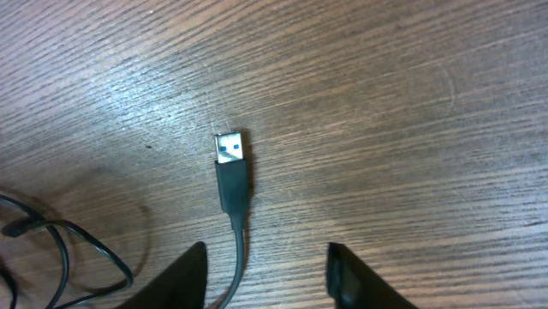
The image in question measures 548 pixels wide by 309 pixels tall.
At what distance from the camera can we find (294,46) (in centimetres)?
11.7

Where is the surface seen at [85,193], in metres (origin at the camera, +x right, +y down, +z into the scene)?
(-0.112, 0.024, 0.165)

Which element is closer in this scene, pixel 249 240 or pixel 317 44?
pixel 317 44

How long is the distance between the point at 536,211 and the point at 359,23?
10.4 cm

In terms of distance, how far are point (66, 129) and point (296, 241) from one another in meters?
0.143

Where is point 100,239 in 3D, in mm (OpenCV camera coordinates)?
(-107, 54, 173)

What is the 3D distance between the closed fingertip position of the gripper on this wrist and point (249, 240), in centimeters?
5.4

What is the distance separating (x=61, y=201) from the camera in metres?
0.172

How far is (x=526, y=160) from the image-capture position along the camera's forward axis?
10.8 centimetres

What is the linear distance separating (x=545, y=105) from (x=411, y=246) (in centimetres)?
7.5

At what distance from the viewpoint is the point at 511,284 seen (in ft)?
0.398

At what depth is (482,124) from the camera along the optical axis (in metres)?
0.108

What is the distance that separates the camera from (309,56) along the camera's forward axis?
4.57 inches

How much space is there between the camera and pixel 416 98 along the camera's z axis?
0.111 meters

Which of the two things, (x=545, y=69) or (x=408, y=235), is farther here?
(x=408, y=235)

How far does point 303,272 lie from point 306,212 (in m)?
0.035

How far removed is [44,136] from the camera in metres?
0.161

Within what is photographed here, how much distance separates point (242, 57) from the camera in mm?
123

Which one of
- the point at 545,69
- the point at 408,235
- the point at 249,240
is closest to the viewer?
the point at 545,69

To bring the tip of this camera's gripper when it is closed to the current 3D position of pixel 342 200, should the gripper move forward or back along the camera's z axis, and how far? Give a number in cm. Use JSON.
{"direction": "forward", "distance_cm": 3.4}

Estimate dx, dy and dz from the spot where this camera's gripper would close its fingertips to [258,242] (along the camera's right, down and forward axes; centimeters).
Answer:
(-0.7, 1.2, 5.1)

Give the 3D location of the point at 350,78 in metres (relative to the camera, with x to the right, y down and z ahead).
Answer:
(0.033, -0.031, 0.115)

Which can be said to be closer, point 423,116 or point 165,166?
point 423,116

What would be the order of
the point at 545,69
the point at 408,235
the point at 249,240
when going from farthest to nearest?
the point at 249,240, the point at 408,235, the point at 545,69

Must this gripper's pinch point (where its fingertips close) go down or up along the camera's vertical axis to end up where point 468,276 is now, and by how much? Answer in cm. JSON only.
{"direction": "down", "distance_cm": 2.1}

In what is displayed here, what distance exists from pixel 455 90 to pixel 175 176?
134 millimetres

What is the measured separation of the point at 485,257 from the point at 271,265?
9.9 centimetres
